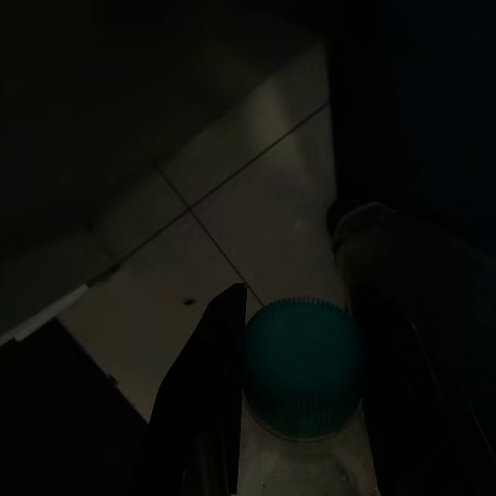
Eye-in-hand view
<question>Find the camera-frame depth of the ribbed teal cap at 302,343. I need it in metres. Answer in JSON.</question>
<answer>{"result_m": 0.088}</answer>
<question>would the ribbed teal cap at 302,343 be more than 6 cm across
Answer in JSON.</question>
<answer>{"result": false}</answer>
